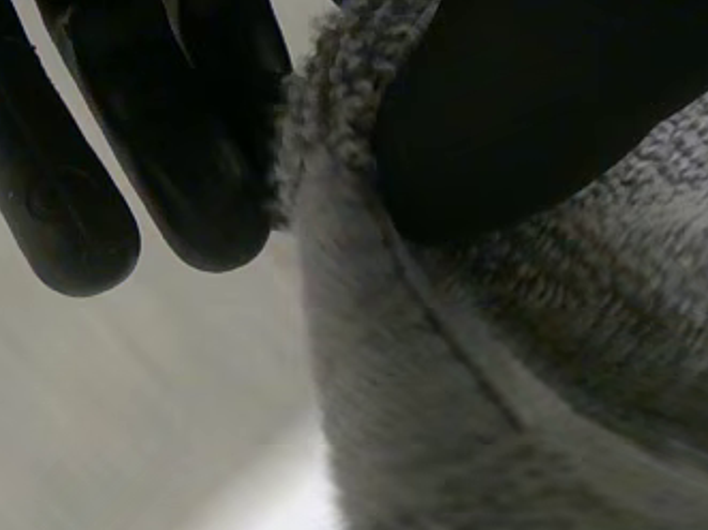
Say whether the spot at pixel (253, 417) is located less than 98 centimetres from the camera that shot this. Yes.
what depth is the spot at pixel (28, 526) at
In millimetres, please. 547
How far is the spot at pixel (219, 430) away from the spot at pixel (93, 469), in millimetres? 94
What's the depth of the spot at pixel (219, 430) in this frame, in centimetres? 61.3
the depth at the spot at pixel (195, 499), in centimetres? 59.8
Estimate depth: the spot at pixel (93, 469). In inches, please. 22.3
